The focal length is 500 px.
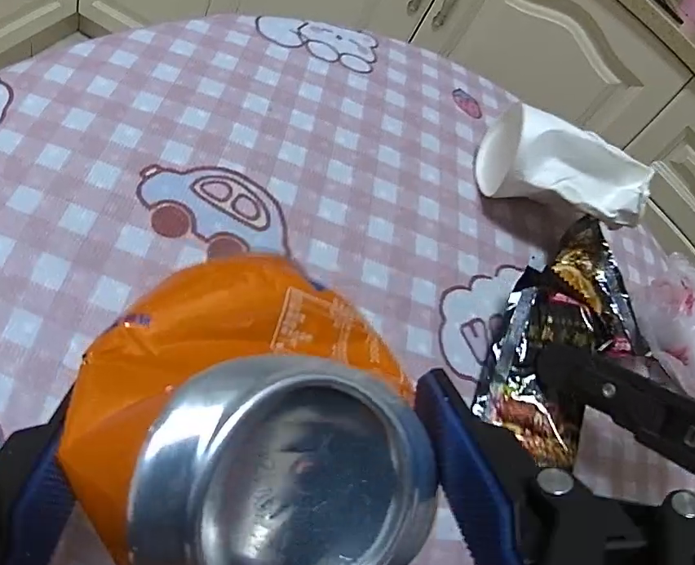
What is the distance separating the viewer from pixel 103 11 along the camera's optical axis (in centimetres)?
99.9

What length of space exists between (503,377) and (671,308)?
0.129 meters

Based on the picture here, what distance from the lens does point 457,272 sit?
23.5 cm

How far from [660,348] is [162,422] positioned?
26.9cm

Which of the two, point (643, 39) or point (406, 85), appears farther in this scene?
point (643, 39)

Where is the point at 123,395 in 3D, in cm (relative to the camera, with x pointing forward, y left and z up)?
(8.9, 4.3, -2.3)

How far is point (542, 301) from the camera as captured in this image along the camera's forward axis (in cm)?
22.2

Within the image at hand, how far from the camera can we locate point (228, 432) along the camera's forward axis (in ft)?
0.274

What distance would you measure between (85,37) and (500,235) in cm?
128.1

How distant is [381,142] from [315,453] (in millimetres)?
196

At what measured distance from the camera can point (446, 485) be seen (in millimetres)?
101

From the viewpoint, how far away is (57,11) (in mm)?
961

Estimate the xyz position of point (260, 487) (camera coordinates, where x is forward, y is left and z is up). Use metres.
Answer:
(0.087, 0.015, -0.038)

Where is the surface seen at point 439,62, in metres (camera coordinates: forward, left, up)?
(0.323, -0.068, 0.150)

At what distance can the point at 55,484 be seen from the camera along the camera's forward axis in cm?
8.0

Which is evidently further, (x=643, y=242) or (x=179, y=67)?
(x=643, y=242)

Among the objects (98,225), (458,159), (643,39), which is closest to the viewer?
(98,225)

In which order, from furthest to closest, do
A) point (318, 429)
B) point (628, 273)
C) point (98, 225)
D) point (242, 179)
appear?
point (628, 273), point (242, 179), point (98, 225), point (318, 429)

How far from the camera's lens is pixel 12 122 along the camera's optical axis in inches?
6.83

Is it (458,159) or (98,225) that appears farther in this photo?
(458,159)

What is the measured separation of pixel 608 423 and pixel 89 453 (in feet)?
0.810

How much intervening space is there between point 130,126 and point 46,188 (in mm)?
50

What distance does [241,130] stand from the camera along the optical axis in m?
0.222
